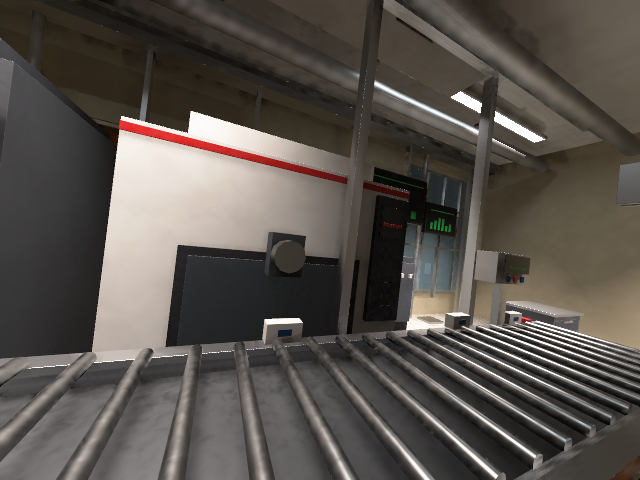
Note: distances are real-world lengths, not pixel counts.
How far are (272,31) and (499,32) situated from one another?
243.9cm

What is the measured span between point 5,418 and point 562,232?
8.287 metres

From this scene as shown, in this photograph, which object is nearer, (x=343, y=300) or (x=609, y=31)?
(x=343, y=300)

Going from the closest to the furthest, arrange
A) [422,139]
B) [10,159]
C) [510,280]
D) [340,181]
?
1. [10,159]
2. [340,181]
3. [510,280]
4. [422,139]

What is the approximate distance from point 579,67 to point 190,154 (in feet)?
17.020

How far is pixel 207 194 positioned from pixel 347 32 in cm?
232.3

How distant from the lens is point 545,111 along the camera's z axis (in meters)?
4.192

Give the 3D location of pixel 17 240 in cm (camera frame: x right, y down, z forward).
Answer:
(-180.7, 0.3, 135.9)

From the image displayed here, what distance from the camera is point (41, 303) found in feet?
5.288

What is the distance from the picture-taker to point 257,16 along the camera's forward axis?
300.2 cm

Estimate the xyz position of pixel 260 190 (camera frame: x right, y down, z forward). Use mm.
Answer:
(-483, -402, 1847)

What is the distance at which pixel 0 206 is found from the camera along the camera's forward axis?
122.9cm

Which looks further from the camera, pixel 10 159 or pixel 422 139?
pixel 422 139

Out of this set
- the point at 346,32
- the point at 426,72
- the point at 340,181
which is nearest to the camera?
the point at 340,181

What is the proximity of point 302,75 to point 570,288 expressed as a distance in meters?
7.222

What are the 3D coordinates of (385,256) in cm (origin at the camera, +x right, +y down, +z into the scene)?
(67.0, 16.9, 232.7)

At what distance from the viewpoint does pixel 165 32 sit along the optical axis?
323.8 cm

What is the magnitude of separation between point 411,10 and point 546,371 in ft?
10.462

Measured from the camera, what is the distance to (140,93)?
365.8 cm

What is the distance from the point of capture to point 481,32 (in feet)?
7.495

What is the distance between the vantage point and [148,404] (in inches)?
43.17

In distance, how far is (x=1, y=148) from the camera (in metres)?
1.202

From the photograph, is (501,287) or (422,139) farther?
(422,139)
